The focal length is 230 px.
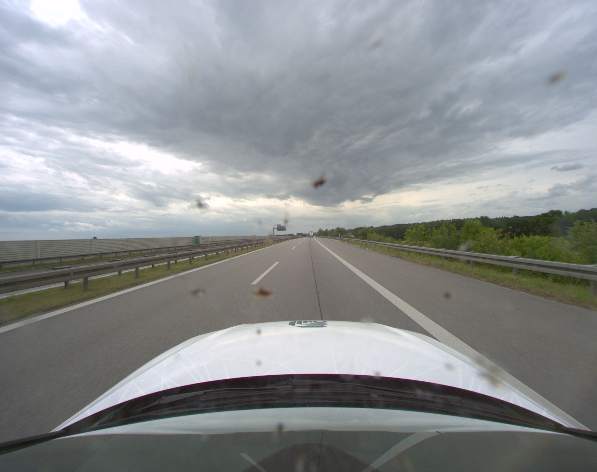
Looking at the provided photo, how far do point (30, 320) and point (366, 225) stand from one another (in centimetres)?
4403

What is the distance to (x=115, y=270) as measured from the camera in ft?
24.8

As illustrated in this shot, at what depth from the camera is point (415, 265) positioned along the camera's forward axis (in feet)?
35.3

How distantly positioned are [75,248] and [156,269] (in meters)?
20.1

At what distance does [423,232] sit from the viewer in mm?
23687

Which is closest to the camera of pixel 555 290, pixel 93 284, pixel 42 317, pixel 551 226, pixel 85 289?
pixel 42 317

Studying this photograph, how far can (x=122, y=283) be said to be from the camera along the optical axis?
7995 millimetres

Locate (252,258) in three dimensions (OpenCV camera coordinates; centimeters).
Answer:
(-317, 150, 1623)

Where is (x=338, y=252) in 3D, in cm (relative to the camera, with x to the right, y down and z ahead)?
(335, 134, 1901)

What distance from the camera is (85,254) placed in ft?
82.2

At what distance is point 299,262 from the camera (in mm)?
12889

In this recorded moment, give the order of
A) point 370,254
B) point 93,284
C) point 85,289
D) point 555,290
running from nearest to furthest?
1. point 555,290
2. point 85,289
3. point 93,284
4. point 370,254

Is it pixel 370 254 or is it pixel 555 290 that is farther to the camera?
pixel 370 254

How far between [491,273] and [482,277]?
1.13ft

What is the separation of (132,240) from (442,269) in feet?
118

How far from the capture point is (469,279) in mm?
7156

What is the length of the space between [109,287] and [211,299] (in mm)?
4072

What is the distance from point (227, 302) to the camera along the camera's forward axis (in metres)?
5.42

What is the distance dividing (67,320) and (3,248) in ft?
75.6

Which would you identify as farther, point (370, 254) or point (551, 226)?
point (551, 226)

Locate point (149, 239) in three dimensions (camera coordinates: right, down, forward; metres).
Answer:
(-21.87, 0.57, 34.98)

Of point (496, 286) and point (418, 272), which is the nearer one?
point (496, 286)

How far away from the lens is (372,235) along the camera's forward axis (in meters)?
39.9
